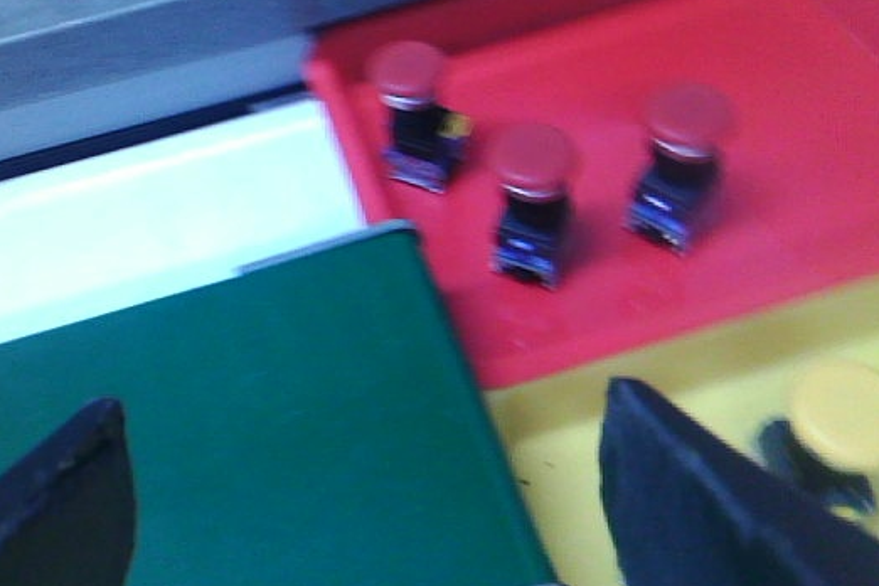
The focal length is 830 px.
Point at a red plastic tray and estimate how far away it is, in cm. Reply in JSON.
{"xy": [763, 5], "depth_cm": 50.4}
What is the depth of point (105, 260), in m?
0.451
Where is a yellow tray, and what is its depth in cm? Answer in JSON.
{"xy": [726, 372], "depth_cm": 35.7}
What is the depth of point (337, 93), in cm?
46.5
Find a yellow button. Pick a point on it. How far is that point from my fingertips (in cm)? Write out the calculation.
Where the fingertips would meet: at (378, 454), depth ≈ 11.7 cm
Yellow button: at (846, 406), depth ≈ 27.0 cm
Ahead = object depth − fingertip depth = 27.0 − 11.7 = 15.3 cm
Right of the fingertips ≈ 15.5 cm
Down from the fingertips ≈ 2.6 cm
Straight-line distance = √(ahead² + right² + down²) = √(15.3² + 15.5² + 2.6²) = 21.9 cm
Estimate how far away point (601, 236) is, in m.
0.414
